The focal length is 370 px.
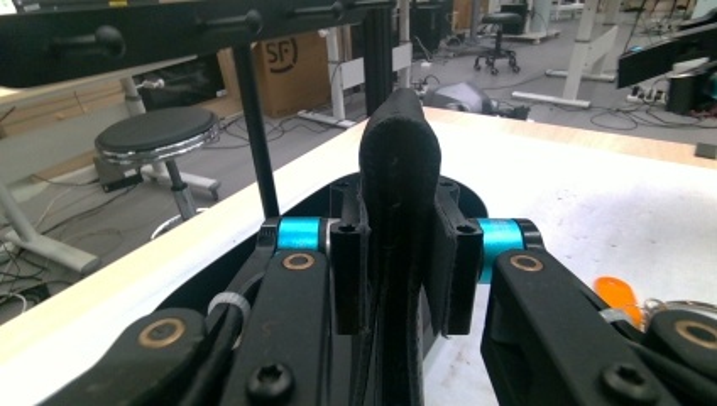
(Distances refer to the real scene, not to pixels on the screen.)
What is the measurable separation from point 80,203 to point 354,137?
172.9 centimetres

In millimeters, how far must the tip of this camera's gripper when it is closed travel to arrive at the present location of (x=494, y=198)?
285

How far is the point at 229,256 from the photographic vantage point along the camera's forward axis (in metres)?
0.273

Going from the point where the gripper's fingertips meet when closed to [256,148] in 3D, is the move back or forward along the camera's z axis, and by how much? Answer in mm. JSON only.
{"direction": "forward", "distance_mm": 138}

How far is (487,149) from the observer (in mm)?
465

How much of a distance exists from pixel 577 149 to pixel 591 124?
79.57 inches

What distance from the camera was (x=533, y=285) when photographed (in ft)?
0.214

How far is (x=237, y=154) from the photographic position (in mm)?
2067

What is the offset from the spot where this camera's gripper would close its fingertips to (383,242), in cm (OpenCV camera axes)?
(-0.4, 0.2, -2.3)

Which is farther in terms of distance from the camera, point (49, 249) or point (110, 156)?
point (49, 249)

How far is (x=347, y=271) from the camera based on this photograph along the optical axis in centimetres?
8.2

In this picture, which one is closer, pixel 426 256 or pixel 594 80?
pixel 426 256

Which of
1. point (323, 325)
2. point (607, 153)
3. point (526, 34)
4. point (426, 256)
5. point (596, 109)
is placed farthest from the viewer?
point (526, 34)

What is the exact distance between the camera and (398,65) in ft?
8.188

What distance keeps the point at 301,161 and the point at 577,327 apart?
453 mm

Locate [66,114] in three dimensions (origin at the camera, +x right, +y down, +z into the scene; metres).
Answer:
(-1.191, -0.362, 1.485)

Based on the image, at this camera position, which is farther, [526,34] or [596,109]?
[526,34]

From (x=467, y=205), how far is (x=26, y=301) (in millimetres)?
1436

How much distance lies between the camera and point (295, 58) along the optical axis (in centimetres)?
242.2

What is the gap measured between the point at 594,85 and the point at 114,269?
3.201 m

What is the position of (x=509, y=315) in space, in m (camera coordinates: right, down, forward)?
(0.027, 0.020, 0.067)

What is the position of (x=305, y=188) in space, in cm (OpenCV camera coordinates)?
(-6.1, -1.6, 41.8)

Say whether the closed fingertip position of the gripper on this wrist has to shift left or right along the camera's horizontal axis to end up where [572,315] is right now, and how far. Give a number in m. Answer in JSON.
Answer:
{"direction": "right", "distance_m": 0.024}

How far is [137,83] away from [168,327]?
1.897 metres

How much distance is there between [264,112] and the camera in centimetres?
259.4

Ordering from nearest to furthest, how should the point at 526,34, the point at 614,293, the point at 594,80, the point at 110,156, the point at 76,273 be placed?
the point at 614,293
the point at 110,156
the point at 76,273
the point at 594,80
the point at 526,34

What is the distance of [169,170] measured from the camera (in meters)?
1.063
